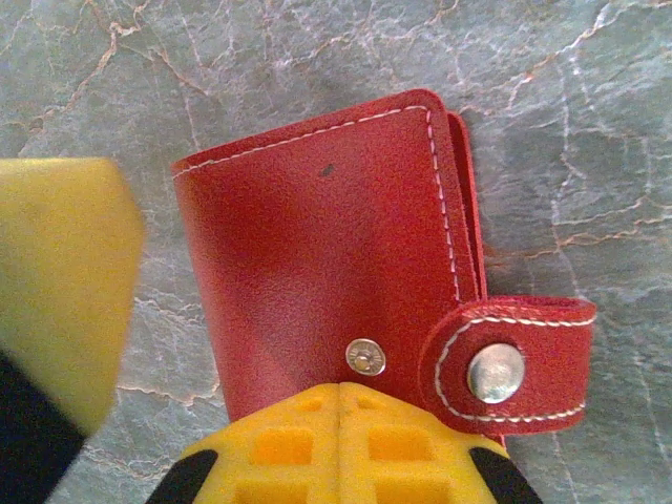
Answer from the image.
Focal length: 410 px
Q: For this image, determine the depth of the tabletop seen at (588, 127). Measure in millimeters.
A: 77 mm.
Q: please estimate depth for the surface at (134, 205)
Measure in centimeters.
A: 7.5 cm.
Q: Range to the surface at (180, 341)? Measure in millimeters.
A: 144 mm.
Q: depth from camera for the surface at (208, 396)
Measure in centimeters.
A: 14.2 cm.
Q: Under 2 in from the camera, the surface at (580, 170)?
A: No.
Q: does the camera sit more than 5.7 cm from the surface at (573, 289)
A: Yes.
